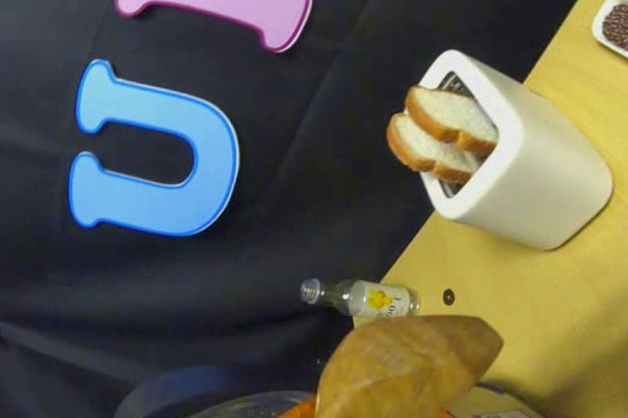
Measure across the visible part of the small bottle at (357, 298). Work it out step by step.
True size ≈ 17.6 cm
Edge pixels: (301, 297), (415, 300)
Apparent size = √((415 - 301)² + (300 - 297)²) = 114 px
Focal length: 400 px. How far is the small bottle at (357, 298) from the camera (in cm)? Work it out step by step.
Distance = focal length · true size / apparent size = 400 · 17.6 / 114 = 61.8 cm
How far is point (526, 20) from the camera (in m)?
0.527
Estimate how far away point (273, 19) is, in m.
0.494
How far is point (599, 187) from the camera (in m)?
0.321
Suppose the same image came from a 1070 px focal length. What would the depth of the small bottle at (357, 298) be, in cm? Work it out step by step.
Distance = focal length · true size / apparent size = 1070 · 17.6 / 114 = 165.2 cm
